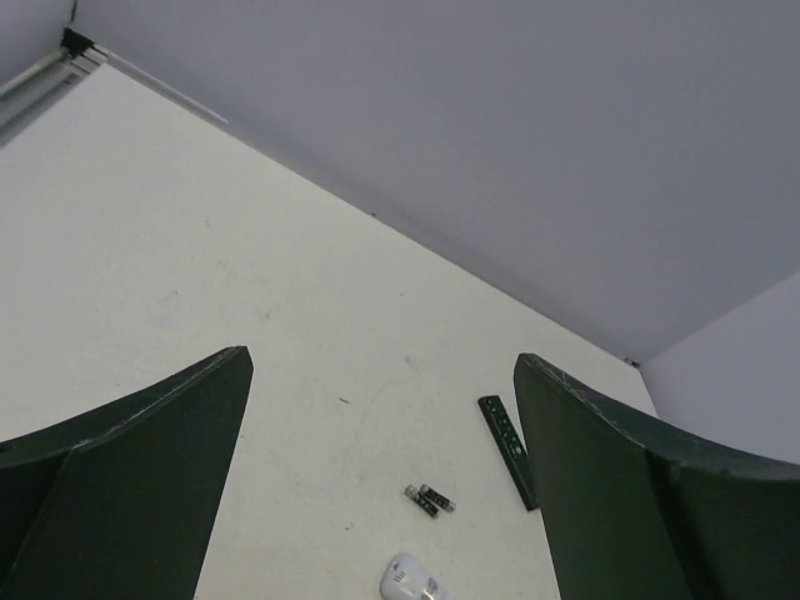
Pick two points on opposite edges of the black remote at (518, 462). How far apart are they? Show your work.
True span ~ 14.7 cm
Edges: (487, 396), (538, 506)
Span in pixels = sqrt((538 - 487)**2 + (506 - 396)**2) = 121 px
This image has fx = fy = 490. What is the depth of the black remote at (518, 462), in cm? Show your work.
Distance from the camera = focal length * true span / span in pixels = 490 * 14.7 / 121 = 59.5 cm
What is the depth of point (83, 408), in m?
0.370
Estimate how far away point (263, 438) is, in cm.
44.4
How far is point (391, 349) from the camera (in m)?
0.620
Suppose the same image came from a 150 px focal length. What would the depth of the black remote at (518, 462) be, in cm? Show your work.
Distance from the camera = focal length * true span / span in pixels = 150 * 14.7 / 121 = 18.2 cm
